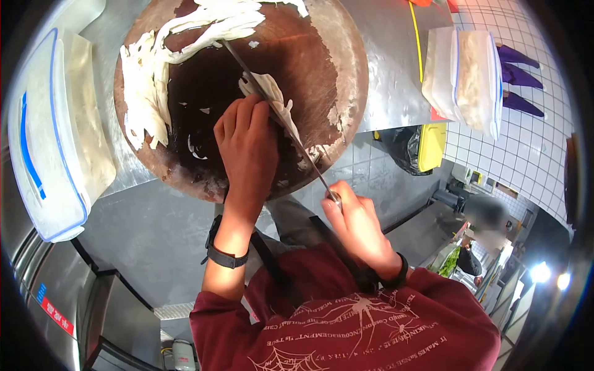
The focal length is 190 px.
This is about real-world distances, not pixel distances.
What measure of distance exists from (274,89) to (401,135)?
1114 mm

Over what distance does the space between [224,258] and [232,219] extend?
62mm

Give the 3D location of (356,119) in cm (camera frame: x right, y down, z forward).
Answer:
(13.3, -12.1, 34.3)

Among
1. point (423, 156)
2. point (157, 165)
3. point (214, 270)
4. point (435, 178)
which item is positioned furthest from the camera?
point (435, 178)

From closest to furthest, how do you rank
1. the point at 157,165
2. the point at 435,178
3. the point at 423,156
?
1. the point at 157,165
2. the point at 423,156
3. the point at 435,178

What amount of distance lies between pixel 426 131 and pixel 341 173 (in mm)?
737

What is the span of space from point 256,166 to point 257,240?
13.38 inches

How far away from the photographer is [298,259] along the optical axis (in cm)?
43.3

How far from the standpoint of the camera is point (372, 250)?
25.0cm

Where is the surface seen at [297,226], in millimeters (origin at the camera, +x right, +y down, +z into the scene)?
(27, 143, 582)

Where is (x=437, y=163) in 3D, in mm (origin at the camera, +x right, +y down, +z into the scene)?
(1091, -132, 1079)

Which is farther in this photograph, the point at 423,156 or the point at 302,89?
the point at 423,156

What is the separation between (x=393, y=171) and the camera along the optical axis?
1686 millimetres

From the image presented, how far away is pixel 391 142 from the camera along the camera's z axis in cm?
112.4

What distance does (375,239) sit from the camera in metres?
0.25

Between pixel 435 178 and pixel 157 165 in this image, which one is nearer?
pixel 157 165

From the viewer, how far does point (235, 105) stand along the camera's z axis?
0.745 ft

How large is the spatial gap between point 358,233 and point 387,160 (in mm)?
1612

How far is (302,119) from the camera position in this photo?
305 millimetres

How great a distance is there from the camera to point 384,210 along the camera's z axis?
1790 millimetres

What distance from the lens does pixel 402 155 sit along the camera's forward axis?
3.576ft

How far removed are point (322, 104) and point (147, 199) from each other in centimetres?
134.5
